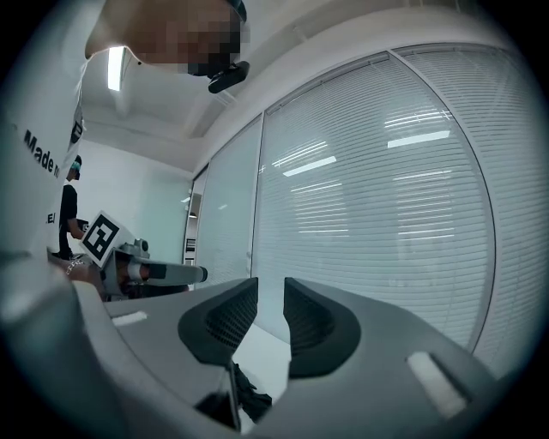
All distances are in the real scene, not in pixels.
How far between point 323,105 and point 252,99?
136.3 centimetres

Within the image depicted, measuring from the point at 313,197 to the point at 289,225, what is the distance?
0.196 metres

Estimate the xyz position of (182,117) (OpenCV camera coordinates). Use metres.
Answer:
(-2.253, -2.465, 2.290)

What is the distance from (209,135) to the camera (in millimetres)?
2610

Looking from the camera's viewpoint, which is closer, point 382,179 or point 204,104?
point 382,179

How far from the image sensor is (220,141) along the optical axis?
1.867 meters

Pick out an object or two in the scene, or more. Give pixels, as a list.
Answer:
- umbrella [244, 396]

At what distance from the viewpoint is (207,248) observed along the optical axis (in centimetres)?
140.9

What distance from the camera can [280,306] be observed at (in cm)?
62.9

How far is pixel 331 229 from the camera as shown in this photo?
544 mm

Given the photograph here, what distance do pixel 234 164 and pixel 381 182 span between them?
4.261 ft

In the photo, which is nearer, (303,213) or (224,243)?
(303,213)

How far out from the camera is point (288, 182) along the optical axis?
29.65 inches

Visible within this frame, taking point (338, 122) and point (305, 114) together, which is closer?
point (338, 122)

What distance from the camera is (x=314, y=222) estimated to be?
60.4 cm

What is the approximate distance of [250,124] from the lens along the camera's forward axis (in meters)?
1.296

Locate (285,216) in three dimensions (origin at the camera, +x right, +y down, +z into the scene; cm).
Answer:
(6.1, -0.6, 72.5)

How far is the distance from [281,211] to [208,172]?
1.789 metres
